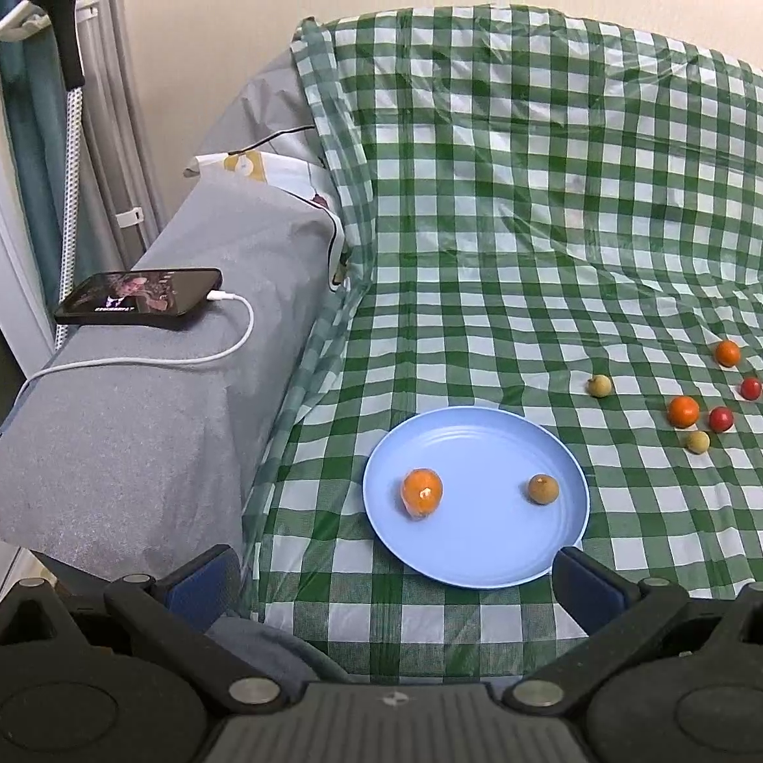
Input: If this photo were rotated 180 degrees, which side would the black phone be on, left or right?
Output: Right
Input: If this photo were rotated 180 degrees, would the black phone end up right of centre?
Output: Yes
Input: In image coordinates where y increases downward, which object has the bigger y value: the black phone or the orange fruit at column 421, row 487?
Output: The orange fruit
